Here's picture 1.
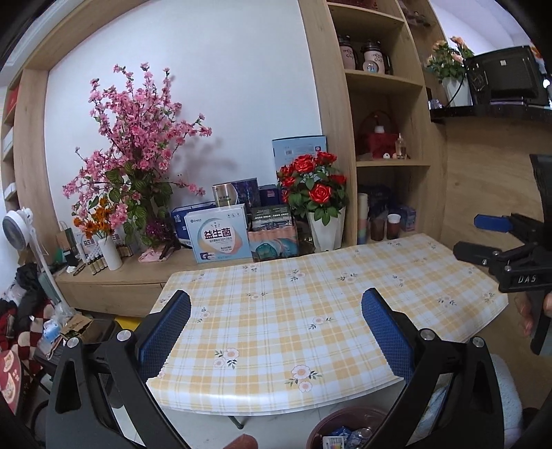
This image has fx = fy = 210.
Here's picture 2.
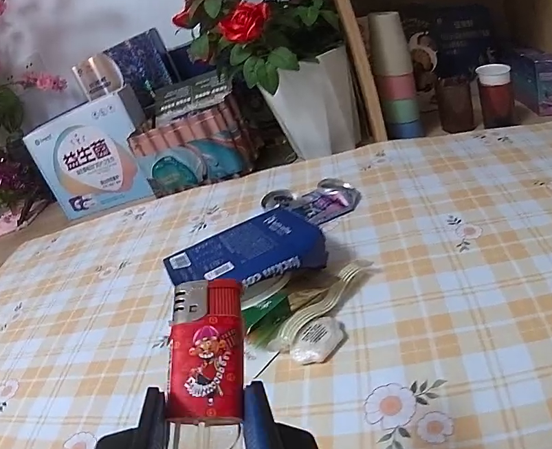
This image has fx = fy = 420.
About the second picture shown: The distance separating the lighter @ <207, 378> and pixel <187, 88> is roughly 82.8 cm.
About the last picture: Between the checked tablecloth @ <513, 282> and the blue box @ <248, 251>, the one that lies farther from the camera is the blue box.
